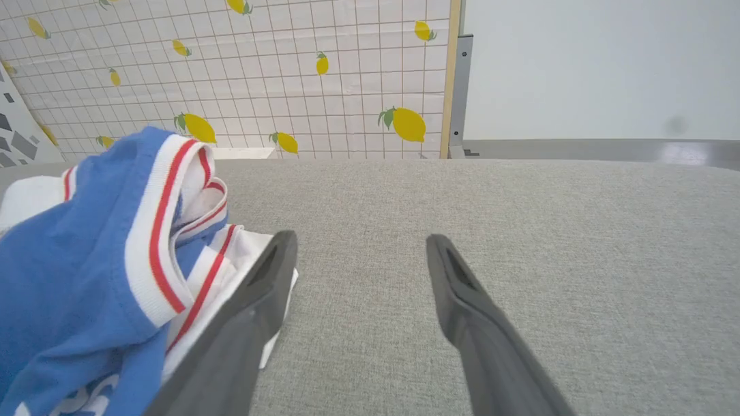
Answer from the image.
Operator: Who's farther from the camera here, the spot at (277, 265) or the spot at (580, 147)?
Robot: The spot at (580, 147).
Operator: Who's farther from the camera here, the spot at (526, 218) or the lemon-patterned grid wall @ (266, 55)?
Robot: The lemon-patterned grid wall @ (266, 55).
Operator: Who's farther from the camera here, the spot at (419, 406) or the spot at (583, 198)?
Robot: The spot at (583, 198).
